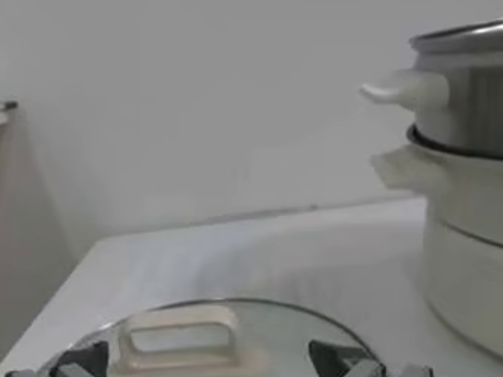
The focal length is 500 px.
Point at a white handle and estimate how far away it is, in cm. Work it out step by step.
Position in the image: (414, 88)
Endpoints: (360, 91), (449, 91)
Apparent span = 449 − 360 = 89 px
Actual span ≈ 5.8 cm
Depth = focal length × actual span ÷ apparent span = 500 × 5.8 ÷ 89 = 32.6 cm
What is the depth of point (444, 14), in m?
0.613
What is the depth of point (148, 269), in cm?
60.9
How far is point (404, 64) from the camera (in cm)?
63.8
